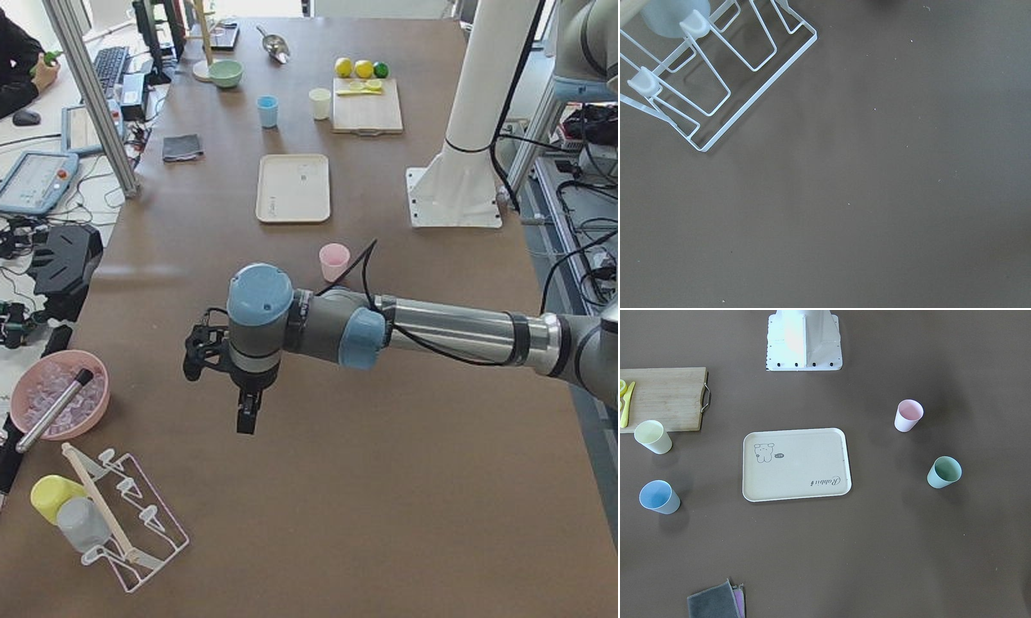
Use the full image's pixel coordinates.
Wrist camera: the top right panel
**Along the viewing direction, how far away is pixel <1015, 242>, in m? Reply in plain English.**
The camera's distance to pixel <1015, 242> comes out to 0.375 m.

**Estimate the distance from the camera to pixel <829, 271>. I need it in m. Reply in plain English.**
Along the camera's viewing axis, pixel <829, 271> is 0.378 m out.

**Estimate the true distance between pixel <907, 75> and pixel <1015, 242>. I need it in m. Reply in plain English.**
The actual distance between pixel <907, 75> and pixel <1015, 242> is close to 0.256 m.

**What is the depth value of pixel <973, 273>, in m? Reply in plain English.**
Pixel <973, 273> appears at a camera distance of 0.372 m.

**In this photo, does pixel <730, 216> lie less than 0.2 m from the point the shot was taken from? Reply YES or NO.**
NO

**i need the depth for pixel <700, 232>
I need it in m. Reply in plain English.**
Pixel <700, 232> is at a depth of 0.389 m.

